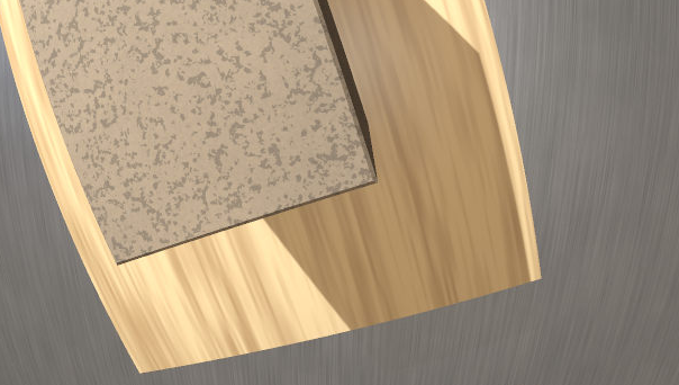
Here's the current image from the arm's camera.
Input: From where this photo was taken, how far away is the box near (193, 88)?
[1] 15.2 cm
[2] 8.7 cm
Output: [2] 8.7 cm
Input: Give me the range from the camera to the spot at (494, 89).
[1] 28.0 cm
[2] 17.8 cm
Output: [2] 17.8 cm
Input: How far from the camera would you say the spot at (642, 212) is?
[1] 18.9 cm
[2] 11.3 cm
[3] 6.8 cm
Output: [1] 18.9 cm
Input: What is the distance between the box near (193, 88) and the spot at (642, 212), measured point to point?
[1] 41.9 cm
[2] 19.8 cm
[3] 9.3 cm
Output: [2] 19.8 cm
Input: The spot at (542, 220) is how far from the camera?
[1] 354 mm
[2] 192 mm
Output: [2] 192 mm
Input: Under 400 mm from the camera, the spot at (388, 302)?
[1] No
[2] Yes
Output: [2] Yes
